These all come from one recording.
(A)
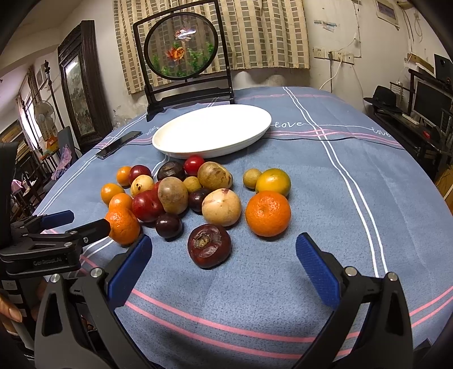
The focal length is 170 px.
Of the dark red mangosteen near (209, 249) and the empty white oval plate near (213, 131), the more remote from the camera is the empty white oval plate.
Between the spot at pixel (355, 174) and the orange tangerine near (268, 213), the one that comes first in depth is the orange tangerine near (268, 213).
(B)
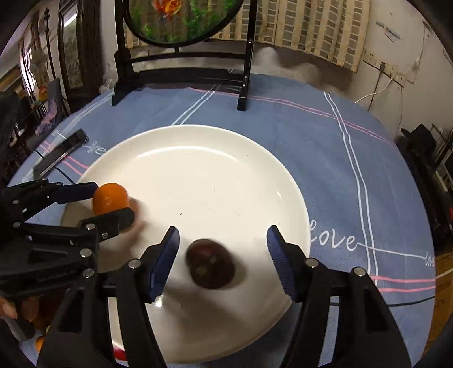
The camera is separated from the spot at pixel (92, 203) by 13.1cm.
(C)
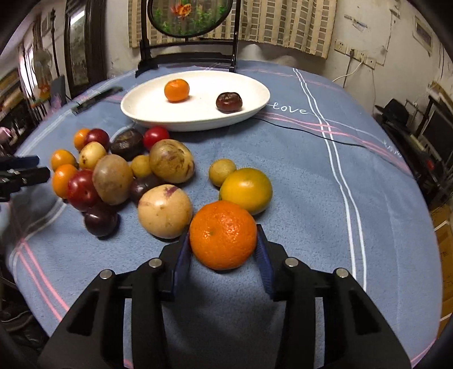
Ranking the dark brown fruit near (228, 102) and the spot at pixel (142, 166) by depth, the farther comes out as the dark brown fruit near (228, 102).
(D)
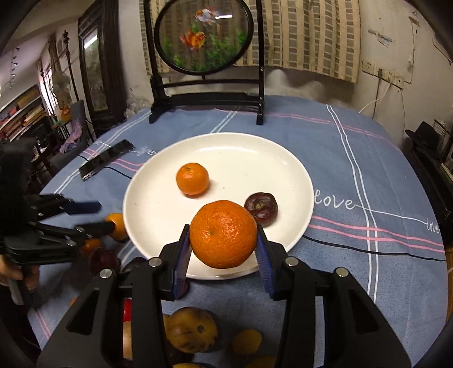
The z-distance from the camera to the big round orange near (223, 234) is 9.3cm.
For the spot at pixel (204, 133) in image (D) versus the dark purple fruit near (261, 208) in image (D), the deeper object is the spot at pixel (204, 133) in image (D).
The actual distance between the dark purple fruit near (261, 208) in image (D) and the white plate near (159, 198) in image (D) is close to 14.9cm.
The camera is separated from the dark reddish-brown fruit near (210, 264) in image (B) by 11.1cm.
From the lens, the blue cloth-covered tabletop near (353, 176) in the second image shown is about 20.8cm away.
